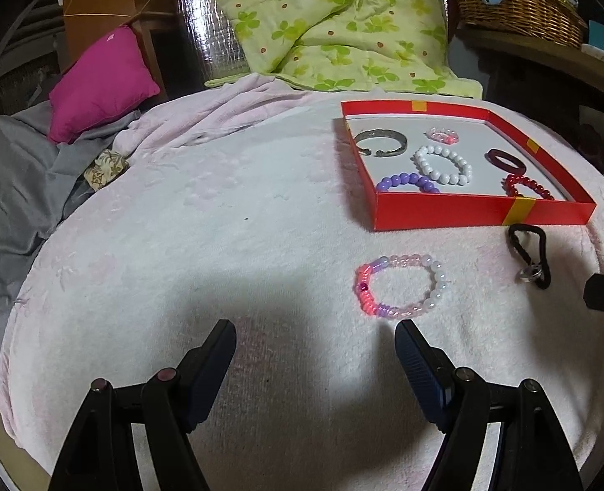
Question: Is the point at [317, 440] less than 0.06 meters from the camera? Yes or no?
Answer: No

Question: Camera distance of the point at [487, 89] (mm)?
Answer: Close to 741 millimeters.

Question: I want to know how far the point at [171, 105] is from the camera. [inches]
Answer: Looks like 20.5 inches.

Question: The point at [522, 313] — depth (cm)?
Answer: It's roughly 11.0 centimeters from the lens.

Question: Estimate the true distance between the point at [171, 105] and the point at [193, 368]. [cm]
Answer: About 67.0 centimeters, straight-line.

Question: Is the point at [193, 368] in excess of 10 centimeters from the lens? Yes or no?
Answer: No

